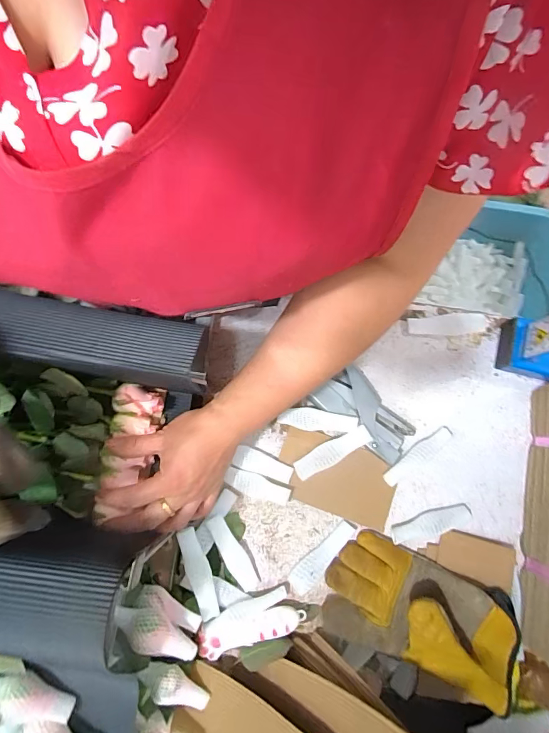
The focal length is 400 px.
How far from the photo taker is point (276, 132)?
0.148 meters

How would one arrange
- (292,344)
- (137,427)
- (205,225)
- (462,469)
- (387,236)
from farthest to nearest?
(462,469)
(137,427)
(292,344)
(387,236)
(205,225)

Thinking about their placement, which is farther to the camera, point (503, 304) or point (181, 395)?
point (503, 304)

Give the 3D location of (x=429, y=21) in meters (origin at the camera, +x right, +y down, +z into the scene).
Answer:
(0.049, -0.108, 0.126)

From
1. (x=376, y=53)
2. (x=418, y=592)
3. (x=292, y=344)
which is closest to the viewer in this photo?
(x=376, y=53)

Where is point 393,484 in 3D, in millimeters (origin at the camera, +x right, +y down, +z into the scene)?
(138, 135, 462)

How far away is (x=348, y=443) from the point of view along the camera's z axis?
44.4 centimetres

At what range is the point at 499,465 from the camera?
1.546 feet

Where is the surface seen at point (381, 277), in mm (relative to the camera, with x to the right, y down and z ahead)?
(76, -64, 286)

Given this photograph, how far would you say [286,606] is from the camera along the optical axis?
16.63 inches

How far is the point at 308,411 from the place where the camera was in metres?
0.450

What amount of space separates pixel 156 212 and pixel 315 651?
0.434m

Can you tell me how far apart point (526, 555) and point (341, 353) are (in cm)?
34.0

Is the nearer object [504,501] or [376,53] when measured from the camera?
[376,53]

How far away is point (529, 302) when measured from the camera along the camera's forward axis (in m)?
1.136

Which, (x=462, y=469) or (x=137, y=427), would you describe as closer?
(x=137, y=427)

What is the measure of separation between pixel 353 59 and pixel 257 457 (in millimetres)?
380

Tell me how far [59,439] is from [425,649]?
39.7cm

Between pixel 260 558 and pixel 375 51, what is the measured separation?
0.449 metres

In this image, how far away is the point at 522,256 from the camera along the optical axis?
3.887 ft

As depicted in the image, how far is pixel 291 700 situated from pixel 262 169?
0.448 metres

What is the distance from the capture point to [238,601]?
42.5 centimetres

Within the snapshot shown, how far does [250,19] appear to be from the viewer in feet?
0.409
